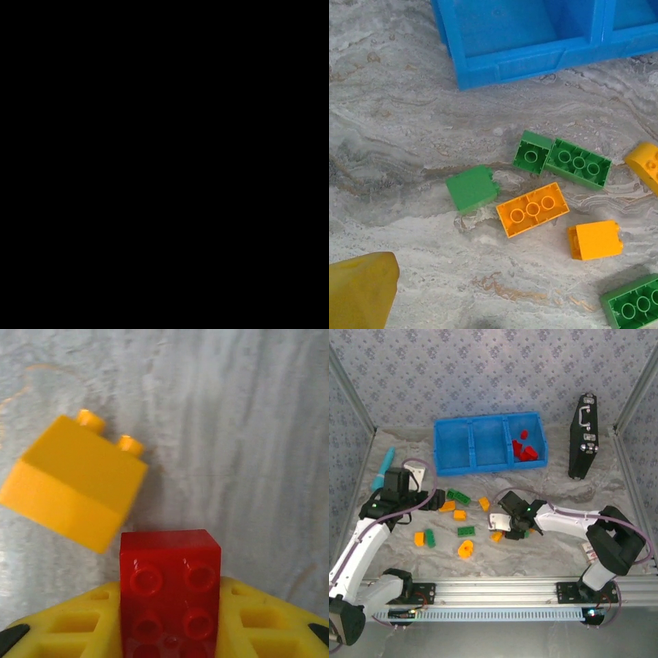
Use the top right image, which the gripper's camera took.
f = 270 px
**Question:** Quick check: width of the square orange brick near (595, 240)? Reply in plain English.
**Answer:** Probably around 1.3 inches.

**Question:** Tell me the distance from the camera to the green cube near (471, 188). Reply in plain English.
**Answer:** It's about 9.6 inches away.

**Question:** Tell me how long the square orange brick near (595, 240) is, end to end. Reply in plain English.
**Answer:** 2.0 inches end to end.

